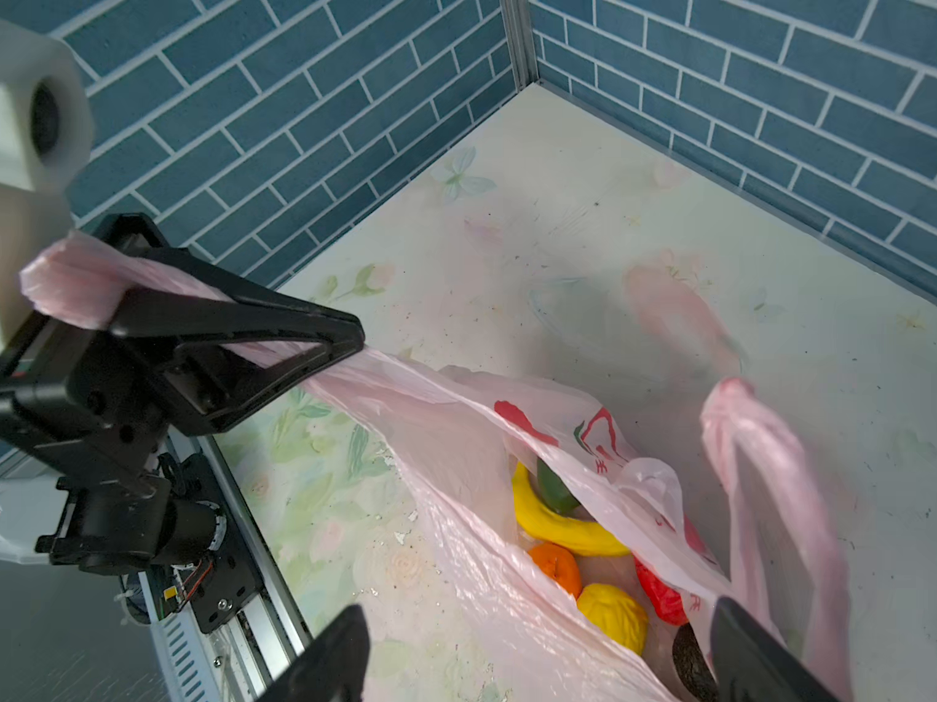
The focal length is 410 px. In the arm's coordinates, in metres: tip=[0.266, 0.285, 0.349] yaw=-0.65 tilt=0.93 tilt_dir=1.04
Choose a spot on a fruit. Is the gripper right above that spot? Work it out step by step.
Fruit: at (612, 614)
Where the gripper would land: (578, 604)
Error right in the image ~ 0.028 m
Error up in the image ~ -0.006 m
Image right, in the arm's axes = (cos(yaw), sin(yaw)) = (cos(-0.65), sin(-0.65)) = (0.796, -0.605)
Image up, in the arm's axes = (-sin(yaw), cos(yaw)) = (0.605, 0.796)
Move = error right * image right + error up * image up = 0.028 * (0.796, -0.605) + (-0.006) * (0.605, 0.796) = (0.019, -0.022) m
Goal = tip + move = (0.266, 0.285) + (0.019, -0.022) = (0.285, 0.263) m
Length of the move = sqrt(0.019**2 + (-0.022)**2) = 0.029 m
Lined up (within 0.02 m)? 0.029 >= 0.02, so no
